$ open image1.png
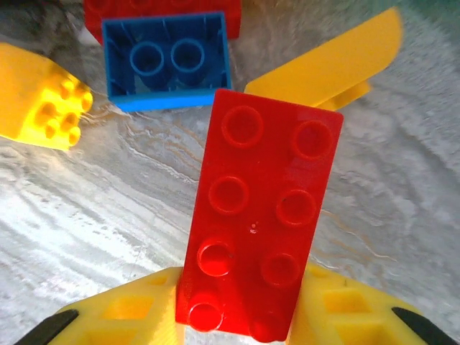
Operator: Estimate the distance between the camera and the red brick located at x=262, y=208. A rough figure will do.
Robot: Seen from the camera, the red brick located at x=262, y=208 lies at a depth of 7 centimetres.
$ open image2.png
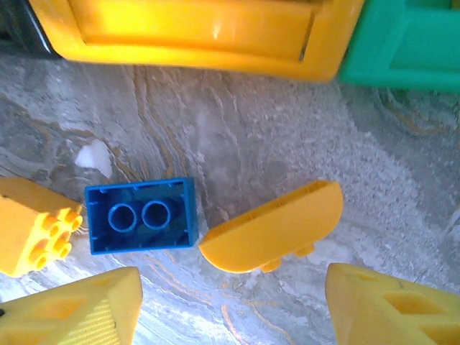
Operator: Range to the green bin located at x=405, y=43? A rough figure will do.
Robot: The green bin located at x=405, y=43 lies at roughly 10 centimetres from the camera.
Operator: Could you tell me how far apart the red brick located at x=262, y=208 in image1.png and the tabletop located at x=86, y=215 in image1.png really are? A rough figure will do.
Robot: Between the red brick located at x=262, y=208 in image1.png and the tabletop located at x=86, y=215 in image1.png, the distance is 9 centimetres.
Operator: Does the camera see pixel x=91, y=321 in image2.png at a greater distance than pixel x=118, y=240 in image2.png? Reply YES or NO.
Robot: NO.
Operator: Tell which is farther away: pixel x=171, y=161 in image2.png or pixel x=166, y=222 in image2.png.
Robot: When pixel x=171, y=161 in image2.png and pixel x=166, y=222 in image2.png are compared by camera distance, the farther is pixel x=171, y=161 in image2.png.
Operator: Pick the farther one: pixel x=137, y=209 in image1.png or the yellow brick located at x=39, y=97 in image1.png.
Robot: From the camera's viewpoint, the farther of pixel x=137, y=209 in image1.png and the yellow brick located at x=39, y=97 in image1.png is pixel x=137, y=209 in image1.png.
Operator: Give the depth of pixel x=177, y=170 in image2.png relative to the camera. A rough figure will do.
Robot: The camera sees pixel x=177, y=170 in image2.png at a depth of 15 centimetres.
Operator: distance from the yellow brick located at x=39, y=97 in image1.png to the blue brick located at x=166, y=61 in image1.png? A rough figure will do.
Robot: The yellow brick located at x=39, y=97 in image1.png and the blue brick located at x=166, y=61 in image1.png sit about 5 centimetres from each other.
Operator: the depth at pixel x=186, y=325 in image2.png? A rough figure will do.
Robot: Measured from the camera, pixel x=186, y=325 in image2.png is 15 centimetres away.
